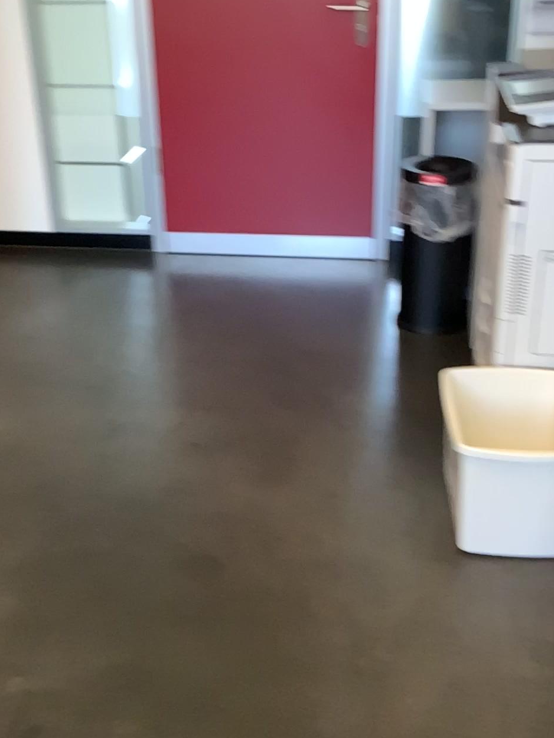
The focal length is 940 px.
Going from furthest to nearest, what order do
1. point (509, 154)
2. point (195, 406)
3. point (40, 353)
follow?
point (40, 353), point (195, 406), point (509, 154)

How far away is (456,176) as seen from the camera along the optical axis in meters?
3.26

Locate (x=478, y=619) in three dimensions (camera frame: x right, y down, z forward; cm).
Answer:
(45, 56, 219)

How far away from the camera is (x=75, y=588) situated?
7.51 feet

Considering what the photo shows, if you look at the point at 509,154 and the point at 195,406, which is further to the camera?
the point at 195,406

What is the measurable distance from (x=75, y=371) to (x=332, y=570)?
4.34ft

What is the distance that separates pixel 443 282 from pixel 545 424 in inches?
38.0

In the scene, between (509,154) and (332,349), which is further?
(332,349)

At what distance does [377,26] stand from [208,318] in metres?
1.34

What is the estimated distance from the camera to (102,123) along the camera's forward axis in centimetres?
415

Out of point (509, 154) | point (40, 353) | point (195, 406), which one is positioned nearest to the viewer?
point (509, 154)

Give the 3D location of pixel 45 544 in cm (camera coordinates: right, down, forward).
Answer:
(-60, 45, 244)

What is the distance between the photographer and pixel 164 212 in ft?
13.8

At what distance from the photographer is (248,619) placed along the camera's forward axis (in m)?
2.20

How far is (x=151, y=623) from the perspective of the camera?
2180 mm

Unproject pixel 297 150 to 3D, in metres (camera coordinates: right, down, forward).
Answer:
(0.09, -0.93, 3.98)

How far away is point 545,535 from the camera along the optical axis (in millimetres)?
2326

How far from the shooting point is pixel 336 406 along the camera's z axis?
10.00ft

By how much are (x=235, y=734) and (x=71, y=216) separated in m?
2.96

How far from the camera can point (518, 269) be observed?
8.25 feet

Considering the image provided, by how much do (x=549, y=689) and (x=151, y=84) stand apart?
289 centimetres

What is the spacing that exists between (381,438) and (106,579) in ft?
3.16
